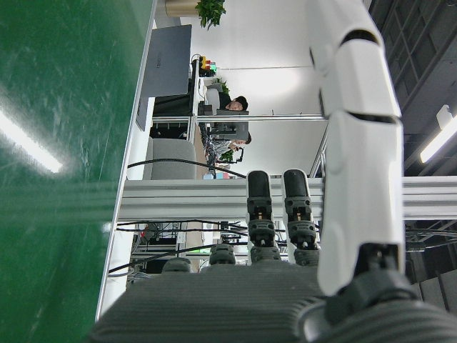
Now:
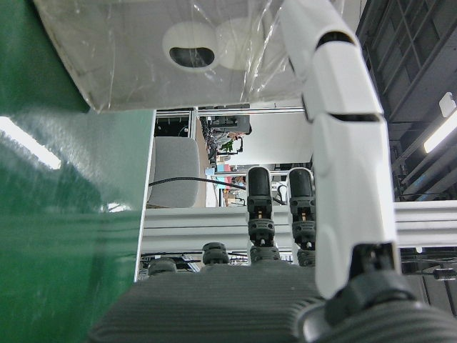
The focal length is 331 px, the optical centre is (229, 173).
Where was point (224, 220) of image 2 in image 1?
[206, 192]
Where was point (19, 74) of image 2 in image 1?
out of view
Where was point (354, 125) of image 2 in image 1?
moved
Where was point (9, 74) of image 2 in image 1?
out of view
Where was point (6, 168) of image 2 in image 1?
out of view
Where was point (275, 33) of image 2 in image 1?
out of view
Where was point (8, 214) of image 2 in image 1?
out of view
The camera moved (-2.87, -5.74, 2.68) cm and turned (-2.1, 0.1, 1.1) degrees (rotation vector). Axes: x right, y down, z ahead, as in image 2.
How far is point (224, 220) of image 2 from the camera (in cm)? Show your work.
Match in image 1: (206, 192)
Lens distortion: small
With the camera's turn undone = (206, 192) rotated by (2.1, -0.1, -1.1) degrees = (206, 180)
Disparity in y = 180 − 220 = -40 px
Pixels from centre = 180 − 173 = 7 px
Depth = (focal length × move down − pixels from centre × move ahead) / disparity = (331 × (-5.74) − 7 × 2.68) / (-40) = (-1899.94 − 18.76) / (-40) = -1918.7 / (-40) = 48.0 cm
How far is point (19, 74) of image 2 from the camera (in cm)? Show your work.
Match in image 1: out of view, so can't triangulate
Depth by eye ≈ 14.9 cm
